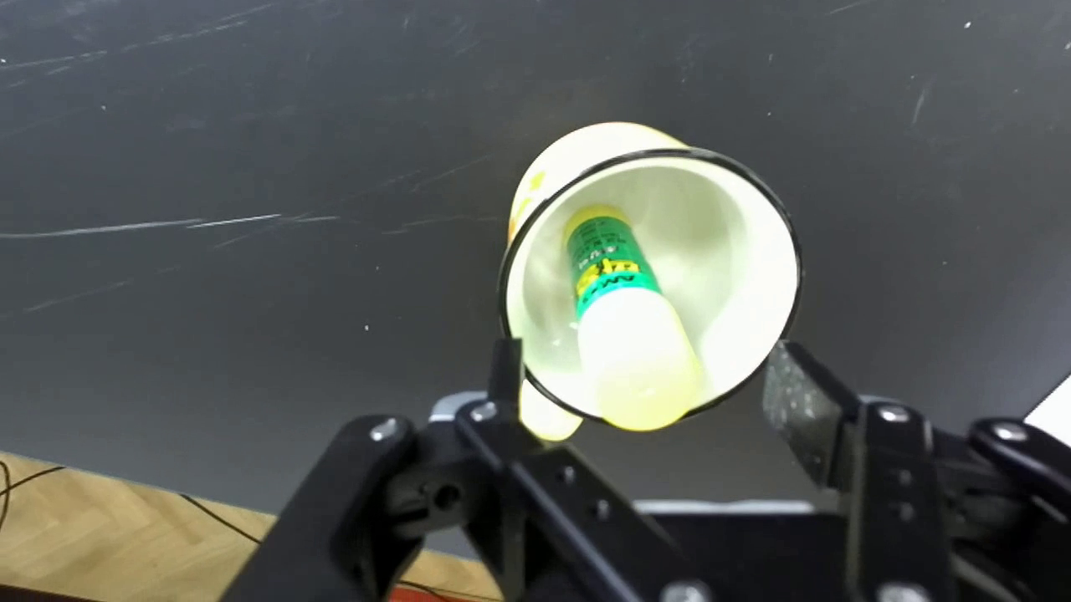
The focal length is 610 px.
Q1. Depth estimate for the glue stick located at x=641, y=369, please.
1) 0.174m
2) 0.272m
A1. 1

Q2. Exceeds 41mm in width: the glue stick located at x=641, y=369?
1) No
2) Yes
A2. 1

